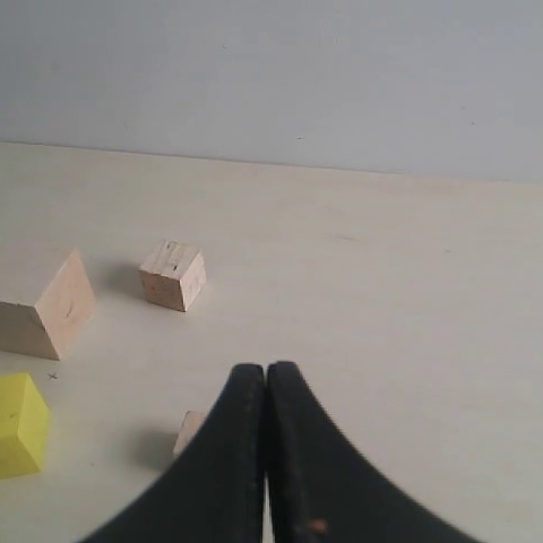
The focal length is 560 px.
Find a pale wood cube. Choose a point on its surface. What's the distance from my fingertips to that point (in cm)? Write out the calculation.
Where the fingertips would meet: pixel (265, 406), depth: about 12.0 cm
Pale wood cube: pixel (29, 299), depth: about 49.8 cm
Forward = object depth - fingertip depth = 49.8 - 12.0 = 37.8 cm
Right of the fingertips: about -20.4 cm
Down from the fingertips: about 1.0 cm
Distance = sqrt(forward^2 + right^2 + down^2) = sqrt(37.8^2 + (-20.4)^2 + 1.0^2) = 43.0 cm
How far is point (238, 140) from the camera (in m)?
0.77
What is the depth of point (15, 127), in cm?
83.5
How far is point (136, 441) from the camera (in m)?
0.48
